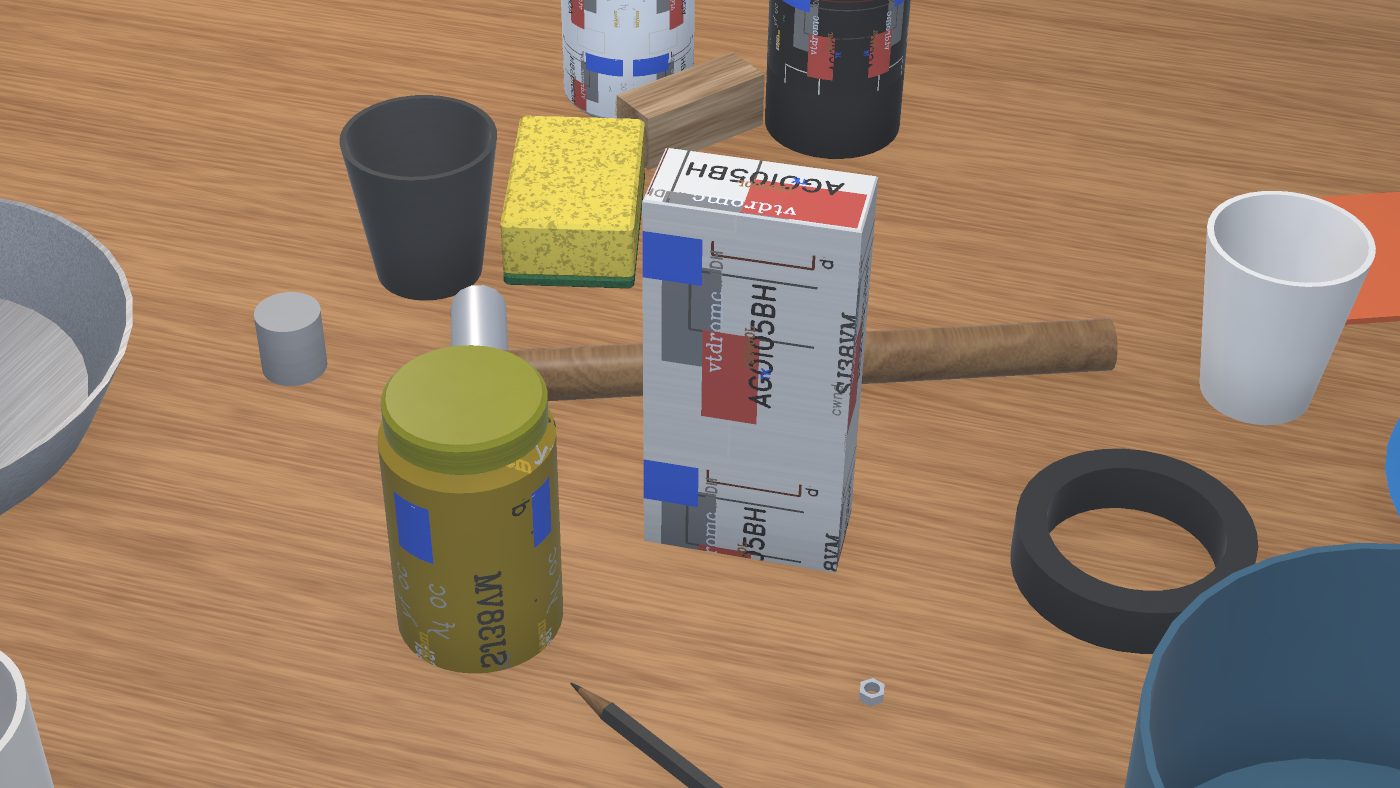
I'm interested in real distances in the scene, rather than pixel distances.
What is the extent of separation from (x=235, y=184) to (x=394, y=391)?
370 millimetres

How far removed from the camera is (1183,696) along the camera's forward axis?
76.0 centimetres

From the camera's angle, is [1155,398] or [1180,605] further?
[1155,398]

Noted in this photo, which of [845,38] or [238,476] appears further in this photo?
[845,38]

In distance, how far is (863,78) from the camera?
112.2 centimetres

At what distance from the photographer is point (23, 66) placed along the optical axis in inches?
47.86

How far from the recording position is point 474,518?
0.793 m

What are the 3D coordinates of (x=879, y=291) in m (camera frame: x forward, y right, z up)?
(1.059, 0.091, 0.052)

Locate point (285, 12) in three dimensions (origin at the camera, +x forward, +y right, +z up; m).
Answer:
(1.268, -0.250, 0.231)

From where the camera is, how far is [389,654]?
2.833 ft

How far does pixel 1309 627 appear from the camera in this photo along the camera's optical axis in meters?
0.775

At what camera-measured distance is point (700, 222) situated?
0.802 meters

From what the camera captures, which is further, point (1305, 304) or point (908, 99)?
point (908, 99)

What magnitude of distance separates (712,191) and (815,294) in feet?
0.184

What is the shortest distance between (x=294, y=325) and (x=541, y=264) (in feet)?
0.442

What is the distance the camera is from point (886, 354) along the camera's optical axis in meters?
0.985

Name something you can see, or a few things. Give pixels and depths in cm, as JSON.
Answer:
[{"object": "block", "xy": [696, 106], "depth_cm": 113.8}, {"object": "cup", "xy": [425, 212], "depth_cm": 100.5}]

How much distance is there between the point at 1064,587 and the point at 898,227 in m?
0.294
